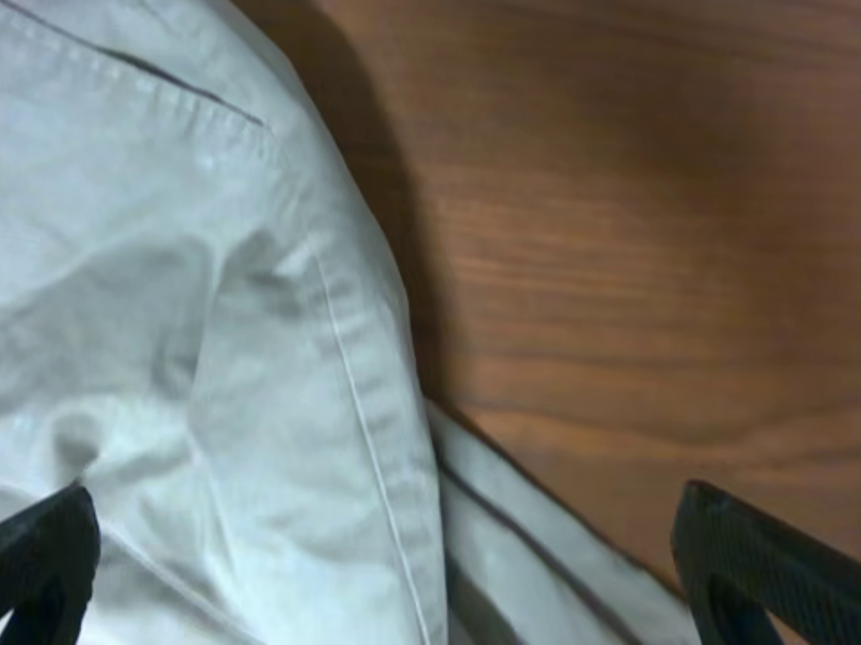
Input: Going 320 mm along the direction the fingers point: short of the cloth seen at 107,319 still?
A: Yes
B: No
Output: B: No
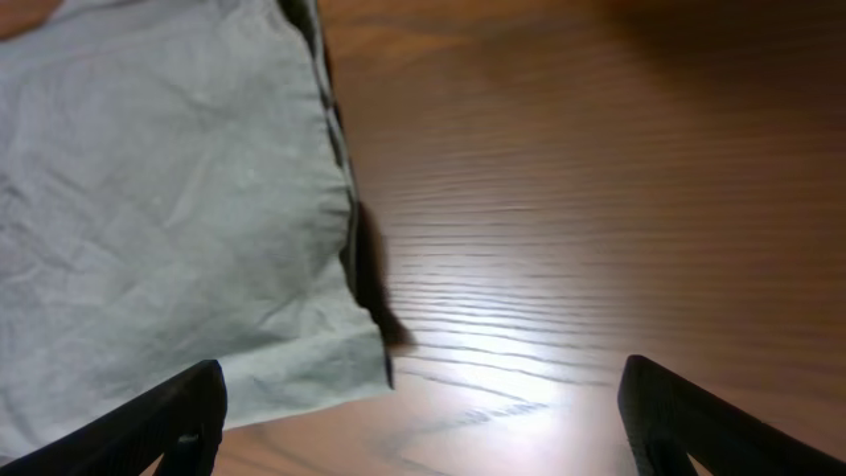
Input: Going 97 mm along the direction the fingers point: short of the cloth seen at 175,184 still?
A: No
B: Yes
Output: B: Yes
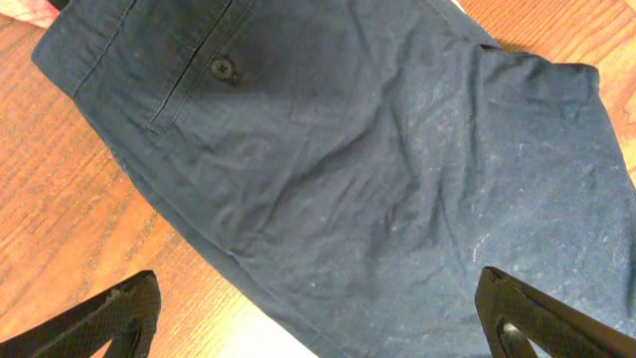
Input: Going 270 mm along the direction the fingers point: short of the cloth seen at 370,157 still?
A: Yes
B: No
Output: B: No
